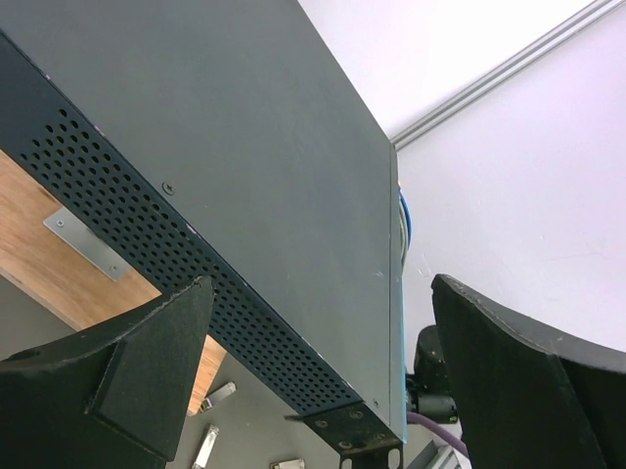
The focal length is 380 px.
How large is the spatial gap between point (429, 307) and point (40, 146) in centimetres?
91.1

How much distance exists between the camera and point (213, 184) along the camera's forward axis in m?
0.18

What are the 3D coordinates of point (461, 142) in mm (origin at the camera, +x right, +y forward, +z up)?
(352, 934, 228)

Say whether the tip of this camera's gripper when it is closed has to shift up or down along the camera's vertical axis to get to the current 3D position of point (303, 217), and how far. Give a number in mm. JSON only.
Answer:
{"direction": "up", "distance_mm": 30}

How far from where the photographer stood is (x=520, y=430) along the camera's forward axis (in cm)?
8.2

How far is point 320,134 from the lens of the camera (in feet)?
1.09

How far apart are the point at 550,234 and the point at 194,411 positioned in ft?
2.54

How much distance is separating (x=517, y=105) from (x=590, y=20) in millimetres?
206

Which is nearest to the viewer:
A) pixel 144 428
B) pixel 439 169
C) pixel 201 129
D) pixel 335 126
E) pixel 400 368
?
pixel 144 428

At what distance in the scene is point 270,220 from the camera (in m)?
0.21

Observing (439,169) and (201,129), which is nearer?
(201,129)

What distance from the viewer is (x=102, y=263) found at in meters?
0.44

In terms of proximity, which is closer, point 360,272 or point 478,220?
point 360,272

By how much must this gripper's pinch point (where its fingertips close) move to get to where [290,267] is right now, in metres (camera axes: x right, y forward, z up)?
(-0.016, 0.052, 0.002)

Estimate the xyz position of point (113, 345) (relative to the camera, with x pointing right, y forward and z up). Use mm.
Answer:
(-45, 83, -24)

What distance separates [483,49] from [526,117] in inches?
7.17

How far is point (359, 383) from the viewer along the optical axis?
206 mm

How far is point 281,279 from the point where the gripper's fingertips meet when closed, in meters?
0.04

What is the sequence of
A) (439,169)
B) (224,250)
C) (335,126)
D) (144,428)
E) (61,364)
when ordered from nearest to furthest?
1. (61,364)
2. (144,428)
3. (224,250)
4. (335,126)
5. (439,169)

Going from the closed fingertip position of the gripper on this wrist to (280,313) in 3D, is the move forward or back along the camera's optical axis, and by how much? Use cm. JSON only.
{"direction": "forward", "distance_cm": 2.8}

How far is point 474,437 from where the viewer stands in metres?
0.11

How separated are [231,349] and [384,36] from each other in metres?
0.78

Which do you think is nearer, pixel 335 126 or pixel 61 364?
pixel 61 364

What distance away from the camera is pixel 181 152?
170 mm

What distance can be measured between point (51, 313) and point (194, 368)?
348 mm

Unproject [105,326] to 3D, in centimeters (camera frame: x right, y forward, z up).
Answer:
(-5.3, 9.5, -2.3)

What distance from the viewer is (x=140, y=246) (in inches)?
6.54
